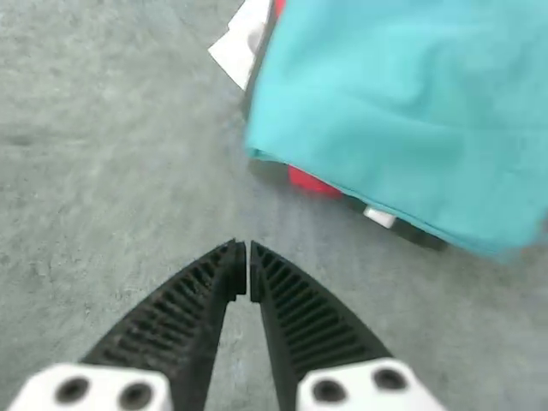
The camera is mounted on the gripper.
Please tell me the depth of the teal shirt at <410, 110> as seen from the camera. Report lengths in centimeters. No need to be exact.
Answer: The distance between the lens and the teal shirt at <410, 110> is 19 cm.
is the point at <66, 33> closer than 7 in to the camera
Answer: nope
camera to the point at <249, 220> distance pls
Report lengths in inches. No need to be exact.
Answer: Measured from the camera, the point at <249, 220> is 11 in away.
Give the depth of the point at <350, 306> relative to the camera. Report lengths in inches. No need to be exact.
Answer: The z-distance from the camera to the point at <350, 306> is 11 in.
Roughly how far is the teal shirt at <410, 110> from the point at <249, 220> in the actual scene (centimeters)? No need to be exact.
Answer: As the crow flies, the teal shirt at <410, 110> to the point at <249, 220> is 13 cm.
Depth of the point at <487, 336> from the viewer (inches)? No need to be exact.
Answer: The distance from the camera to the point at <487, 336> is 11 in.
